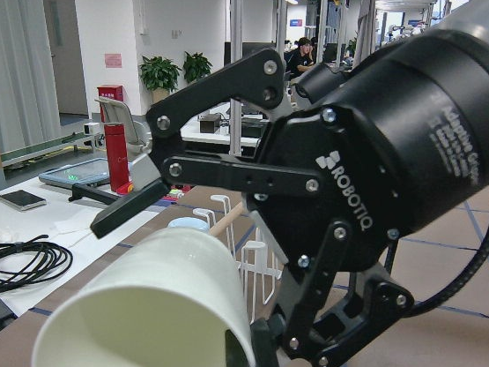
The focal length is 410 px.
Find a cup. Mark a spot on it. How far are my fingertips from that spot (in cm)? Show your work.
Where the fingertips would meet: pixel (254, 354), depth ≈ 16.0 cm
Cup: pixel (144, 327), depth ≈ 19.0 cm
Ahead = object depth - fingertip depth = 19.0 - 16.0 = 3.0 cm
Right of the fingertips ≈ -4.8 cm
Down from the fingertips ≈ -0.2 cm
Distance = √(ahead² + right² + down²) = √(3.0² + (-4.8)² + (-0.2)²) = 5.7 cm
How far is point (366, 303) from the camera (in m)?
0.195
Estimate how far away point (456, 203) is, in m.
0.168
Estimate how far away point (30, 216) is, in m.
1.168
